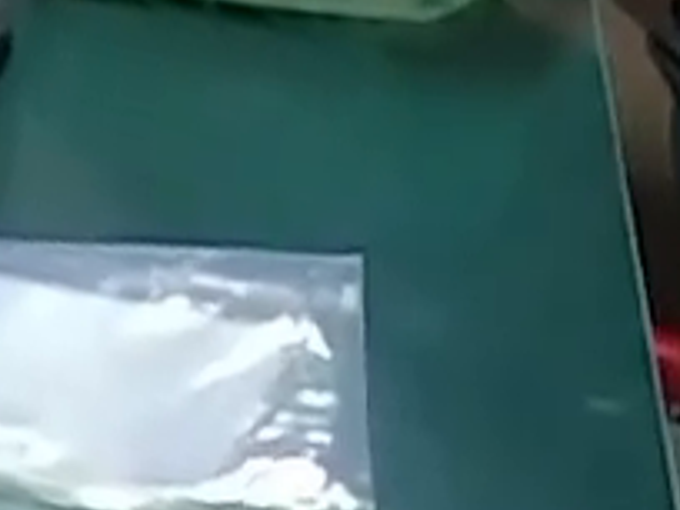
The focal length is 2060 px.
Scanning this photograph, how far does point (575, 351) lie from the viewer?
71.0 centimetres

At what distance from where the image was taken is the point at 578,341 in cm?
71.3

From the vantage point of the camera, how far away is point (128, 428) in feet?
2.11

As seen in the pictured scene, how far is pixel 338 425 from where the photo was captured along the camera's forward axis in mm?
636

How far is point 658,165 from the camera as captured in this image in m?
1.51

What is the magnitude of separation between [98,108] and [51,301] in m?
0.44

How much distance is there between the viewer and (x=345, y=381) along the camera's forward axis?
66.3 centimetres

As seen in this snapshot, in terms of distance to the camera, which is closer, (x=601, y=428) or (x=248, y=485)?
(x=248, y=485)

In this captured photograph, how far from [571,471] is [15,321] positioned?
7.65 inches

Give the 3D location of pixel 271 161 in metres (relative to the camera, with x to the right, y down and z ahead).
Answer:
(-0.039, -0.053, 1.171)

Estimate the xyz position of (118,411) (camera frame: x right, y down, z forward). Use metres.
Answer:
(-0.070, 0.050, 0.652)

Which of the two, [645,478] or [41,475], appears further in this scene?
[645,478]

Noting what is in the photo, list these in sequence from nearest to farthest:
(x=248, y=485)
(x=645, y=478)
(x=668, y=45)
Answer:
(x=248, y=485) → (x=645, y=478) → (x=668, y=45)

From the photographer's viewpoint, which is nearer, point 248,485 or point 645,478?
point 248,485

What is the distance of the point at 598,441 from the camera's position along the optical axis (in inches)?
27.51

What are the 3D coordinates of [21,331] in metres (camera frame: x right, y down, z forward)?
(-0.107, 0.026, 0.690)

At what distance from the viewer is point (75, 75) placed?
3.694ft

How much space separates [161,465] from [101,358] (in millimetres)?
77

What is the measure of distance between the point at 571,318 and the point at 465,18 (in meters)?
0.42

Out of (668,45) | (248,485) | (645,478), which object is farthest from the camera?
(668,45)

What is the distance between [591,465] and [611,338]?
1.82 inches

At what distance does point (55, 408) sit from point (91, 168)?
514mm

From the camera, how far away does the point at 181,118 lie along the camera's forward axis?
113.2 centimetres
